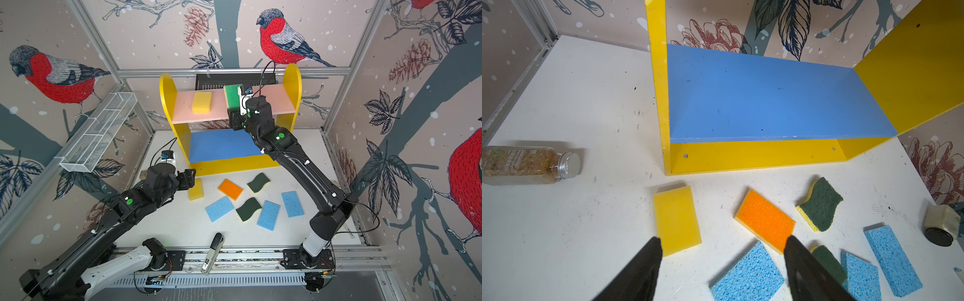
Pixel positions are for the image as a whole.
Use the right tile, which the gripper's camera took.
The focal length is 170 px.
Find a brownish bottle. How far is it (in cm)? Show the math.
Location: (526, 166)
Edges: (530, 146), (530, 184)
Size in pixels = 184 - 146 = 38 px
True size: about 5.8 cm
Depth = focal length * true size / size in pixels = 170 * 5.8 / 38 = 25.9 cm
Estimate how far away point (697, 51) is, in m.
0.339
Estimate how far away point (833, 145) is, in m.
0.504
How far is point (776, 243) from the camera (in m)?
0.333
